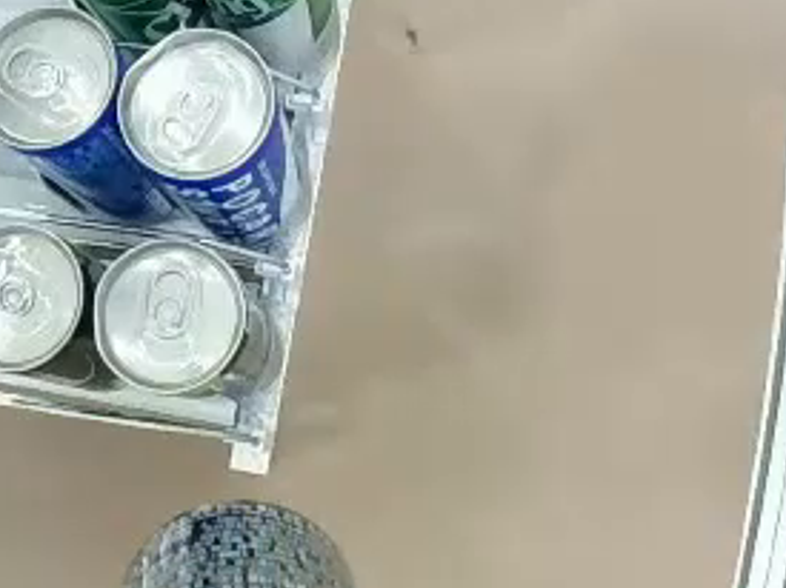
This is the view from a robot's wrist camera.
How wide should I open the fingers to get around the blue-and-white can seen at (198, 104) (inches)? -> 1.9 inches
